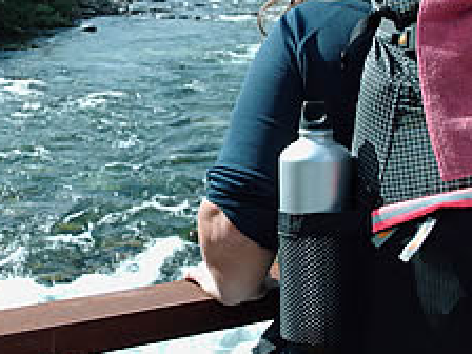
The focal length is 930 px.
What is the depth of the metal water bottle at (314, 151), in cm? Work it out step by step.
Edges: (314, 101), (314, 214)
Actual span ≈ 20.7 cm
Span in the image = 214 − 101 = 113 px
Depth = focal length × actual span / span in the image = 930 × 20.7 / 113 = 170.4 cm
